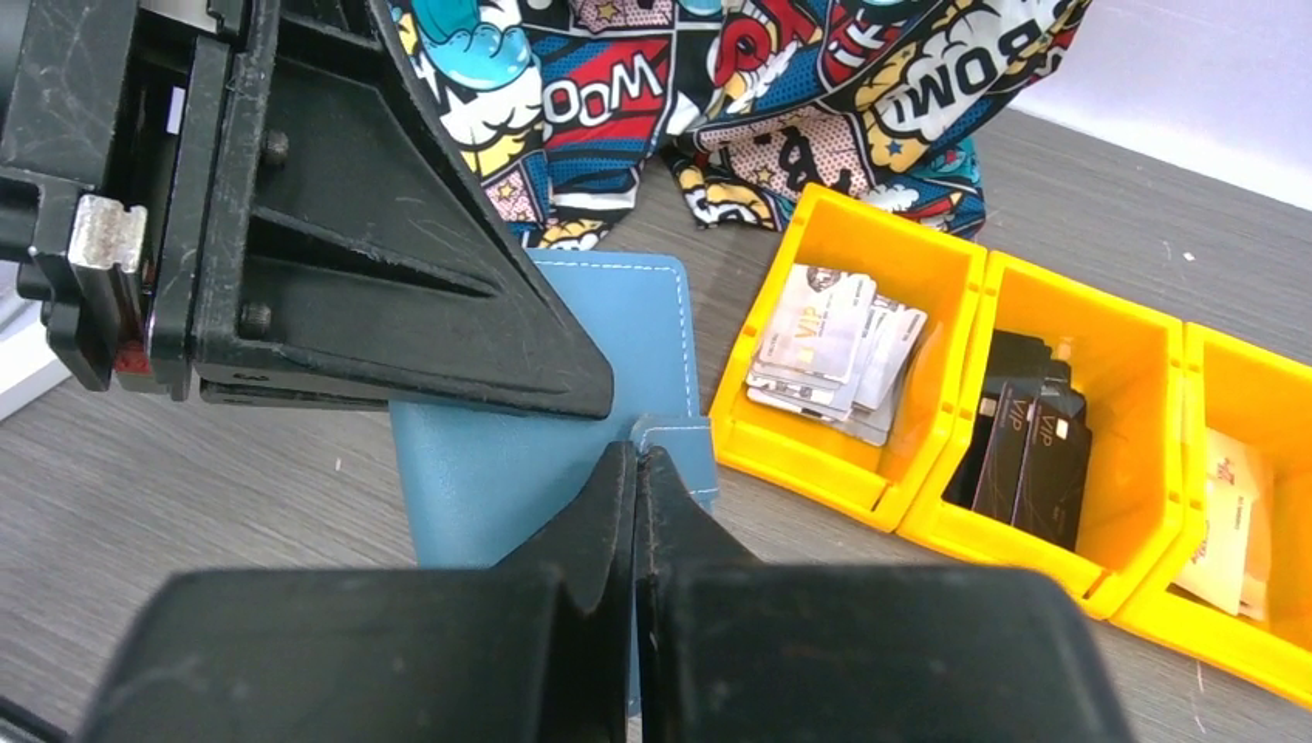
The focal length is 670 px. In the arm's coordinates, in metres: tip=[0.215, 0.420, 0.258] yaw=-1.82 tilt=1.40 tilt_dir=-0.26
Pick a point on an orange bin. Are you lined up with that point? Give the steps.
Orange bin: at (1250, 387)
Spot straight below the gripper: (611, 641)
Gap right in the picture ≈ 0.379 m
Gap up in the picture ≈ 0.138 m
Picture right, in the arm's axes = (cos(yaw), sin(yaw)) = (cos(-1.82), sin(-1.82)) = (-0.247, -0.969)
Picture up, in the arm's axes = (-sin(yaw), cos(yaw)) = (0.969, -0.247)
Move = gap right * picture right + gap up * picture up = 0.379 * (-0.247, -0.969) + 0.138 * (0.969, -0.247) = (0.040, -0.401) m
Goal = tip + move = (0.215, 0.420) + (0.040, -0.401) = (0.255, 0.019) m
Distance to move = sqrt(0.040^2 + (-0.401)^2) = 0.403 m
Lined up (within 0.02 m)? 0.403 >= 0.02, so no
